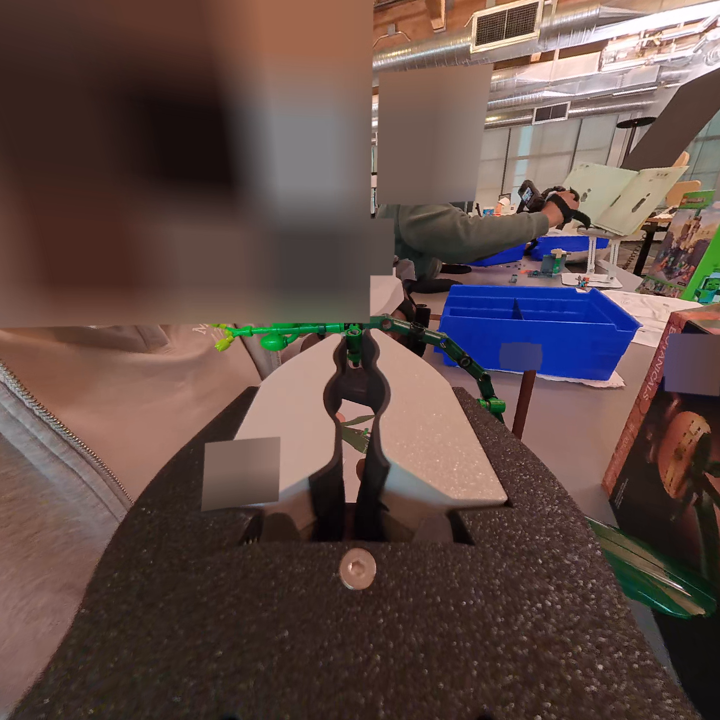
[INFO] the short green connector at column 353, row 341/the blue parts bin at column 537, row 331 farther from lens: blue parts bin
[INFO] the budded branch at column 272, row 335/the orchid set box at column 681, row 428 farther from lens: orchid set box
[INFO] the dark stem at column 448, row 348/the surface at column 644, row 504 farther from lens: surface at column 644, row 504
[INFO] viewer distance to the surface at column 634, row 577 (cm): 14.8
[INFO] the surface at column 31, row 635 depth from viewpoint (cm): 18.7
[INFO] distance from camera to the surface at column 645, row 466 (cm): 25.0
